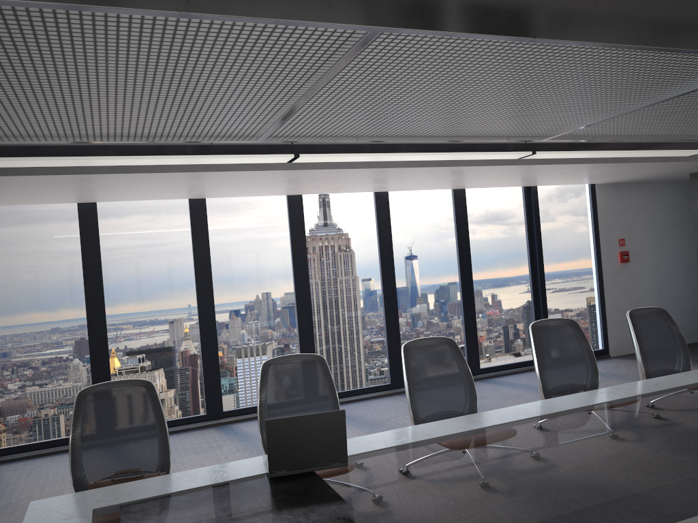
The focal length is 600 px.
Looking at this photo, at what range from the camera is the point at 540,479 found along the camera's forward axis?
2.47 meters

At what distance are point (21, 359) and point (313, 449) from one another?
4.66 metres

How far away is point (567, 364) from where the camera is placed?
168 inches

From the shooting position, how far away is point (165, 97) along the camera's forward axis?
2068 mm

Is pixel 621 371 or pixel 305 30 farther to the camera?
pixel 621 371

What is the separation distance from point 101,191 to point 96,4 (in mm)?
4553

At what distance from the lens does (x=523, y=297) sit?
8.45 meters

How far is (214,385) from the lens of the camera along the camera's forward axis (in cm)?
684

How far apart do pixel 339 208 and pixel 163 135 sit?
4.90 m

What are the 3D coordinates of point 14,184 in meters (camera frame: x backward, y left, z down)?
(-4.83, 2.67, -0.61)

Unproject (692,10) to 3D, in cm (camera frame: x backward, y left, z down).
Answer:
(-197, -112, -82)

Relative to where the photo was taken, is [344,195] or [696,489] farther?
[344,195]

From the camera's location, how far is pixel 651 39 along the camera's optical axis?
190cm

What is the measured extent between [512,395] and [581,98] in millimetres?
5059

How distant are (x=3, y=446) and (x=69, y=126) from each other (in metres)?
5.03

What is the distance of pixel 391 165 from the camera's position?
5.60m

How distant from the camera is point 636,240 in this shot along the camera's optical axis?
30.0 ft

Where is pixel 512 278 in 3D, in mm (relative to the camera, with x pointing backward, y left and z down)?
(-8391, -2266, 232)

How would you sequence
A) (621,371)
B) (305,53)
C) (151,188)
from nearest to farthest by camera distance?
(305,53), (151,188), (621,371)

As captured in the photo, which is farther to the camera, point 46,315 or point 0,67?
point 46,315

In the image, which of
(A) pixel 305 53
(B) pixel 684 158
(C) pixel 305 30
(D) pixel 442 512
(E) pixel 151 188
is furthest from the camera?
(B) pixel 684 158

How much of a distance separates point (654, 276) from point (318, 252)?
5.39 metres

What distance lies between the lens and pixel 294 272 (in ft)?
23.7
